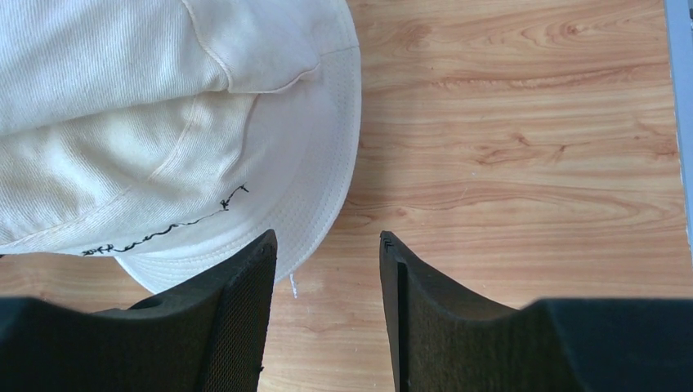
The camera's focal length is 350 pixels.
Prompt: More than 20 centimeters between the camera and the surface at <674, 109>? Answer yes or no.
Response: yes

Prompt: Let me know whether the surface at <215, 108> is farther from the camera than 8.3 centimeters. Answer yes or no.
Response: yes

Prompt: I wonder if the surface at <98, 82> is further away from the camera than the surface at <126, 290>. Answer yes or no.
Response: no

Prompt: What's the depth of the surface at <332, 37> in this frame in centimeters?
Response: 23.9 centimeters

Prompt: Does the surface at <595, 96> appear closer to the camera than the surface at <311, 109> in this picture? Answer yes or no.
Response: no

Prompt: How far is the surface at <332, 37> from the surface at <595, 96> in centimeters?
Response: 27.8 centimeters

